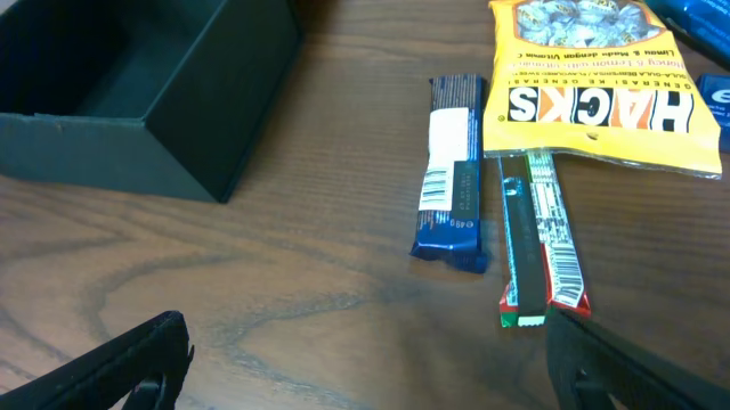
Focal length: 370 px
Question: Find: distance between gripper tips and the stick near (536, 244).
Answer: 4.6 inches

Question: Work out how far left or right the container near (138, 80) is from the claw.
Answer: left: 8.0 inches

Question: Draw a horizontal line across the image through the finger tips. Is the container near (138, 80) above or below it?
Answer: above

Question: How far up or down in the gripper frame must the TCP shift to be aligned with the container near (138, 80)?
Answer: up: 1.4 inches

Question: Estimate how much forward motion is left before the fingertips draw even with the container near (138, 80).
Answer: 10.8 inches

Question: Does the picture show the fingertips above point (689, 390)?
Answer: yes

